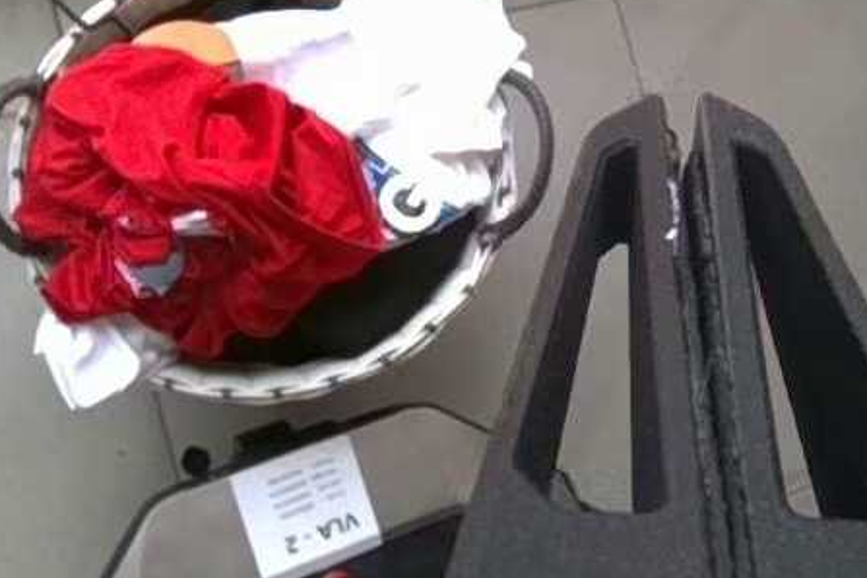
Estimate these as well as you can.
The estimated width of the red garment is 25 centimeters.
